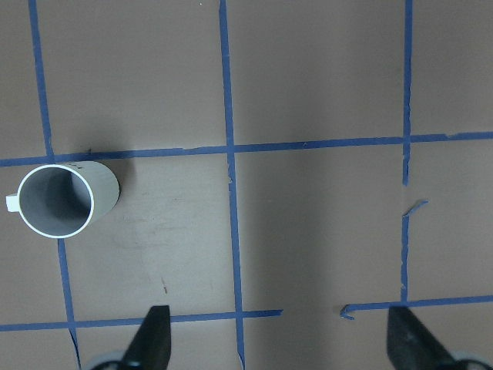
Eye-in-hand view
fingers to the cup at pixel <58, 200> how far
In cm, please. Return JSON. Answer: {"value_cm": 40}
